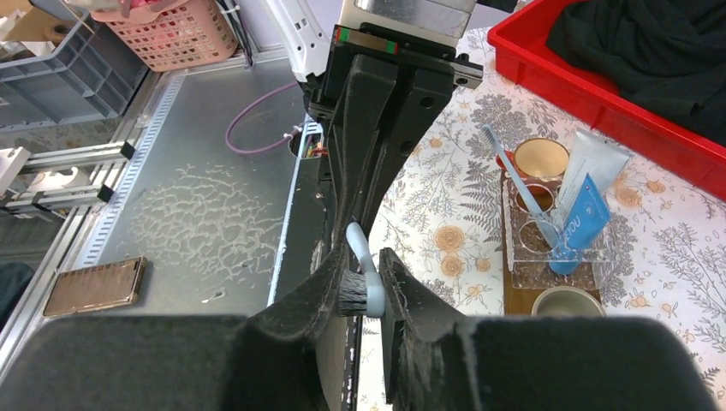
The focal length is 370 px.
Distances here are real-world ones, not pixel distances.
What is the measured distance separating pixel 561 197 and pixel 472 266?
0.147 meters

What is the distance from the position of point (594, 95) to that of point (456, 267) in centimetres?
29.4

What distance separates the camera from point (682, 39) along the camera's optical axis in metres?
0.498

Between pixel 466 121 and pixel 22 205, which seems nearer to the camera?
pixel 466 121

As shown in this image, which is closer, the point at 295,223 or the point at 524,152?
the point at 524,152

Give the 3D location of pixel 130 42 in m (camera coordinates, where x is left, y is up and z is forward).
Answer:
(0.534, 0.379, 0.828)

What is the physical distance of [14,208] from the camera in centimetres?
72.3

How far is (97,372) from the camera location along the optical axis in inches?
1.23

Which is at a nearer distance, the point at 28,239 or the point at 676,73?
the point at 676,73

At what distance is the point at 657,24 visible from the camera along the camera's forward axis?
20.19 inches

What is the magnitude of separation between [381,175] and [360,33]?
0.256 ft

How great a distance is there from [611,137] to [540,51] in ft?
0.713

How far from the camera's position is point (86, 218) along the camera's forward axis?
688 millimetres

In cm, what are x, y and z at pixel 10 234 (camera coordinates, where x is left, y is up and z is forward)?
(73.7, -5.0, 75.9)

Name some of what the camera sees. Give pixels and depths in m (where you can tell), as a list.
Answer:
- dark wooden tray (514,295): 0.423 m
- whitish toothpaste tube (595,157): 0.320 m
- clear holder (557,244)

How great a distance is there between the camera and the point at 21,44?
94.6cm

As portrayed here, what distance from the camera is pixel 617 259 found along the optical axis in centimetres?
44.5

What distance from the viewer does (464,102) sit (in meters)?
0.633
